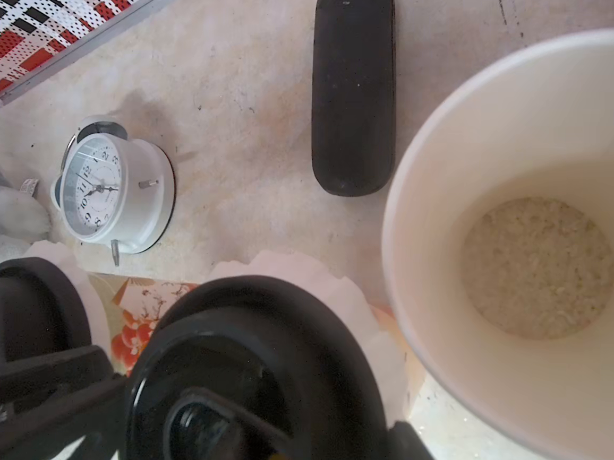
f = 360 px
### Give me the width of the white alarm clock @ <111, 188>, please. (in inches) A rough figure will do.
approximately 5 inches

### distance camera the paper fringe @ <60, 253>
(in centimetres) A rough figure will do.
approximately 18 centimetres

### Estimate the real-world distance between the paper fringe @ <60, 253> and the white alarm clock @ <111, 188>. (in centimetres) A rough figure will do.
approximately 20 centimetres

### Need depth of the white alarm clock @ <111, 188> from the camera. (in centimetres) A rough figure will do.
approximately 35 centimetres

